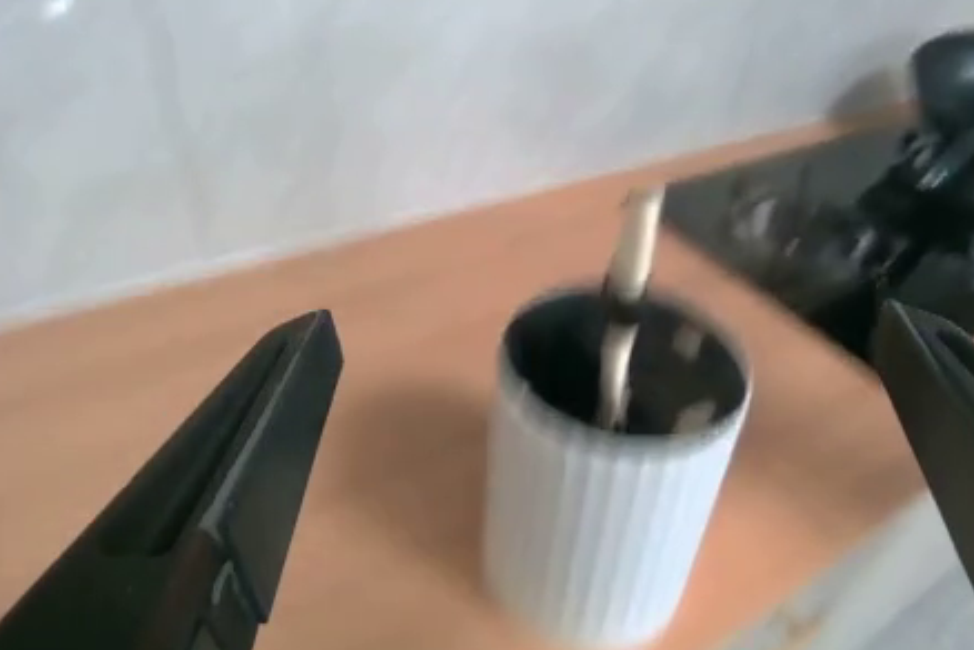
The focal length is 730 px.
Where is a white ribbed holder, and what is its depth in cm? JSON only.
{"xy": [599, 499], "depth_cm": 40.3}
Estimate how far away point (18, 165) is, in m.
0.627
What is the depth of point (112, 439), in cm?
57.6
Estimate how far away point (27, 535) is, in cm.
50.3
